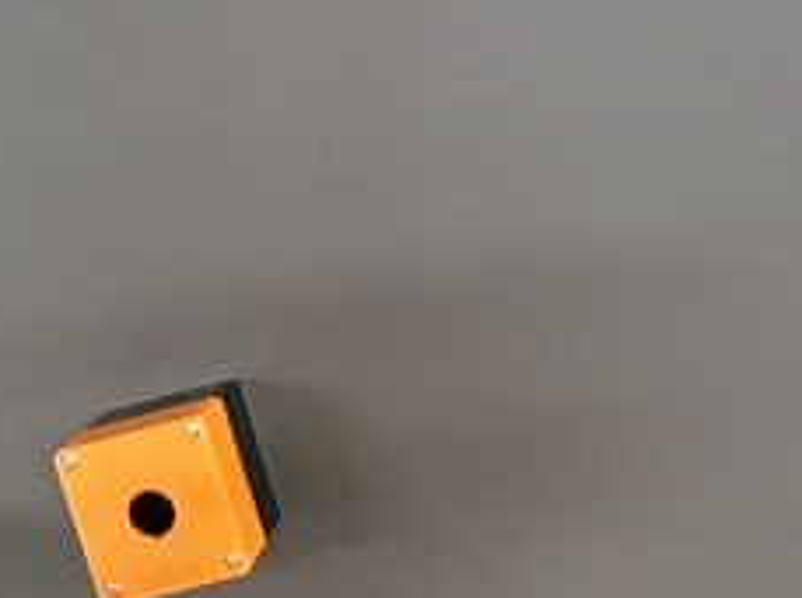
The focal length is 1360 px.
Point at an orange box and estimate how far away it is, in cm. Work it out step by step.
Position in the image: (166, 487)
Opposite edges: (74, 523), (263, 469)
Apparent span = √((263 - 74)² + (523 - 469)²) = 197 px
True span ≈ 8.7 cm
Distance from the camera = focal length × true span / apparent span = 1360 × 8.7 / 197 = 60.1 cm
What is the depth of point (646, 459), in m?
0.678
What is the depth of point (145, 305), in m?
0.669
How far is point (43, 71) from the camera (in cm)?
65.5
